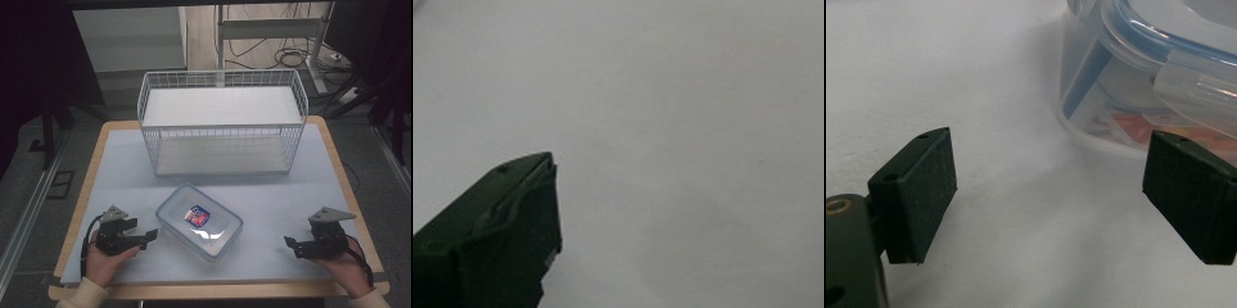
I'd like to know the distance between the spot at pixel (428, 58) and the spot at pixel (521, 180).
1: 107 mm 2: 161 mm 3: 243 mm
1: 107 mm

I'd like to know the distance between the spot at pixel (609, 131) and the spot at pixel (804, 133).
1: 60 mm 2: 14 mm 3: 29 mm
1: 60 mm

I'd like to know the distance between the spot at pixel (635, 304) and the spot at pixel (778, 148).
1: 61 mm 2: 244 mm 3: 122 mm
1: 61 mm

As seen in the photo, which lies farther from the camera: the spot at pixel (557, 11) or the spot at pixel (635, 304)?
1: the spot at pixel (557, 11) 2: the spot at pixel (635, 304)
1: the spot at pixel (557, 11)

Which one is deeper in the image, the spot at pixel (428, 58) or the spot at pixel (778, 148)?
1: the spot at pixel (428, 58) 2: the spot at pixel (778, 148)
1: the spot at pixel (428, 58)

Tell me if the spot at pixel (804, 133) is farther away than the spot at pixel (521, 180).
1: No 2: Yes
2: Yes

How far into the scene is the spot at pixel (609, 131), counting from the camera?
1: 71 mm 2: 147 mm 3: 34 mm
2: 147 mm

